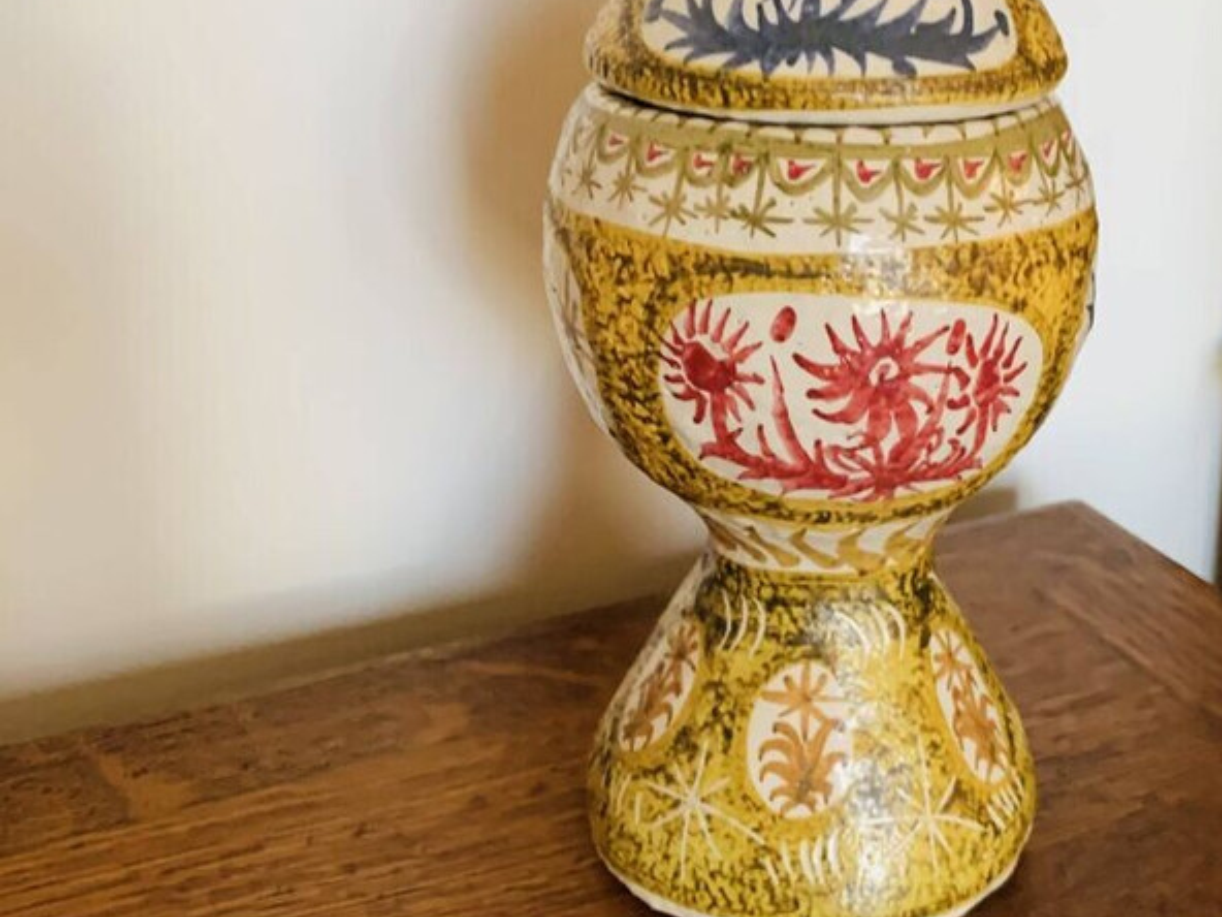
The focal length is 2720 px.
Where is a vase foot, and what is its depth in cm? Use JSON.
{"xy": [810, 759], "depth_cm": 77.4}
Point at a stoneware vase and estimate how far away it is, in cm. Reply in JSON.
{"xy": [814, 341], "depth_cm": 71.0}
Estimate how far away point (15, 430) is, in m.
0.90
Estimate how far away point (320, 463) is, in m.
0.95
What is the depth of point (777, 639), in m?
0.78
